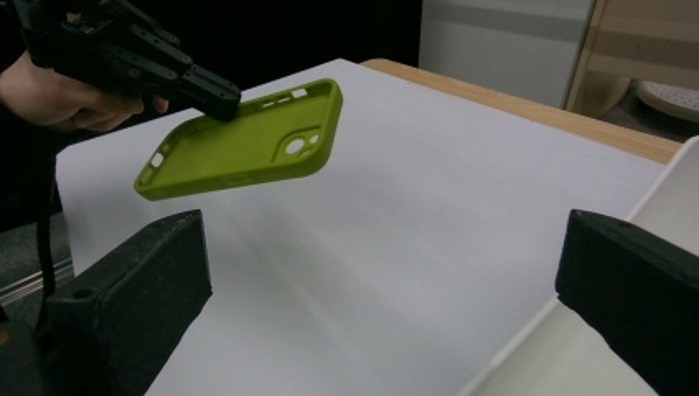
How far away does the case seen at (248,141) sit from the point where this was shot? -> 0.241 m
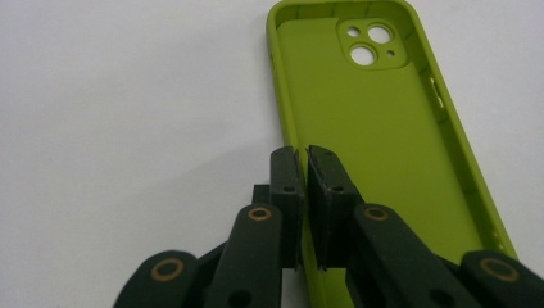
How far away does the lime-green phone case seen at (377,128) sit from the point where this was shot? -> 0.120 m
